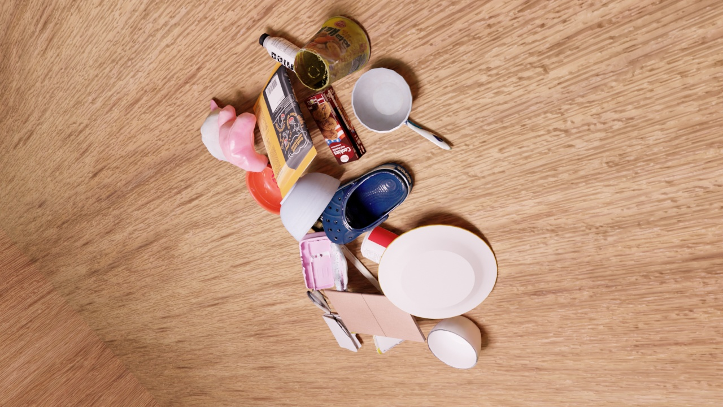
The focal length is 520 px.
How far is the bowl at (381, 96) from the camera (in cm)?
87.4
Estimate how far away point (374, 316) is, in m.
1.147
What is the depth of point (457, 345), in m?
1.086
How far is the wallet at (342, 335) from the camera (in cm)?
137.0
